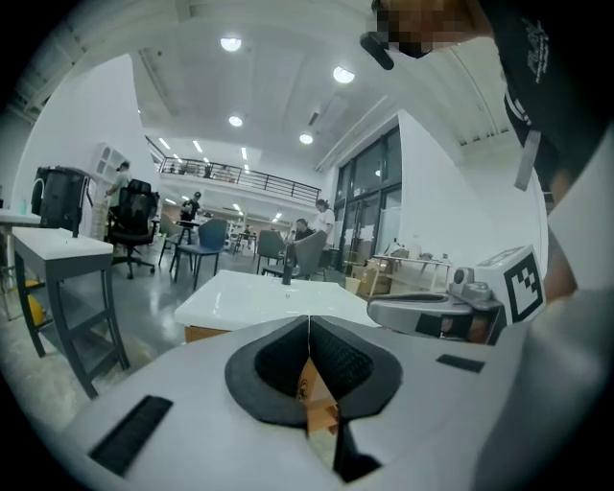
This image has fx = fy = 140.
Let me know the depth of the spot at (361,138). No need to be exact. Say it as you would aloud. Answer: Four hundred twenty-nine centimetres.
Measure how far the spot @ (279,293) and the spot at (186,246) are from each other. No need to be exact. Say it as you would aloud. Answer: One hundred sixty centimetres.
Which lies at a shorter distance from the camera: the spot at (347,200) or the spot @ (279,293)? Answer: The spot @ (279,293).
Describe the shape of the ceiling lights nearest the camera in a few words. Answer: round discs
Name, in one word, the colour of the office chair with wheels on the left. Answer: black
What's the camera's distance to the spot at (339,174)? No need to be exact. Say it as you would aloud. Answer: Six hundred twenty-three centimetres.
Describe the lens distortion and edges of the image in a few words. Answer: fisheye distortion with dark corners
